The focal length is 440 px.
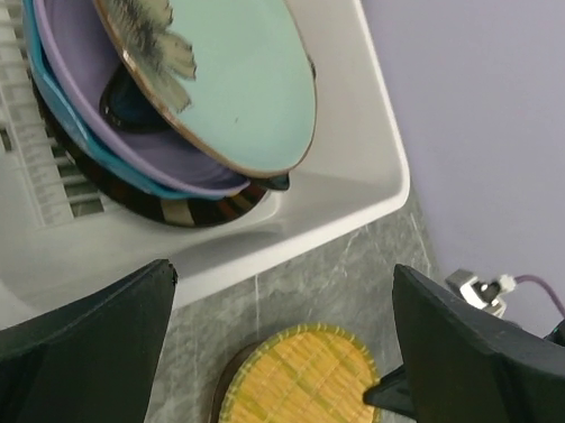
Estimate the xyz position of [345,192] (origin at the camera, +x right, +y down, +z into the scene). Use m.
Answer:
(0.061, -0.018, 0.422)

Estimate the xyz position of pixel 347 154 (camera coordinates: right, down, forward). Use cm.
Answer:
(6.4, -5.5, 42.7)

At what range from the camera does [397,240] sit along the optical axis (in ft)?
2.248

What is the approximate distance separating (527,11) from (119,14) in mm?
629

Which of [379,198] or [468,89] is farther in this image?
[468,89]

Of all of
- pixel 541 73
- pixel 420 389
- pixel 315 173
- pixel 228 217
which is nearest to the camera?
pixel 420 389

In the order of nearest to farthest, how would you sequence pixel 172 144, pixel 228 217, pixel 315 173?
pixel 172 144
pixel 228 217
pixel 315 173

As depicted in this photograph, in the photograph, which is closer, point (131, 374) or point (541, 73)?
point (131, 374)

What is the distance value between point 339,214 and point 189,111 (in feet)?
0.470

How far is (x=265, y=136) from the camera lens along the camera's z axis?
300 mm

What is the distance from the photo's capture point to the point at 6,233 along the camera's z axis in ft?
0.974

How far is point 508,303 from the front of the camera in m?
0.750

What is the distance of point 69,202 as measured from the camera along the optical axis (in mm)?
326

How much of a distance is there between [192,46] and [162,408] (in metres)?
0.288

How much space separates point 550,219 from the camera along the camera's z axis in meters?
0.676

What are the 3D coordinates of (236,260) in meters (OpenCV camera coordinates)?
(-0.025, 0.027, 0.242)

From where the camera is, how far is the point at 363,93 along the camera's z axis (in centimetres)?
40.7

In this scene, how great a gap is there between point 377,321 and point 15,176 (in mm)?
472

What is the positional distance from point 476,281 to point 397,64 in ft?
1.545

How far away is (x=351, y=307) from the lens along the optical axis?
57.1cm

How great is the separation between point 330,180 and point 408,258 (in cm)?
31.8

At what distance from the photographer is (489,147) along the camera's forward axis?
0.709 m

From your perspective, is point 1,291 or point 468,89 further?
point 468,89
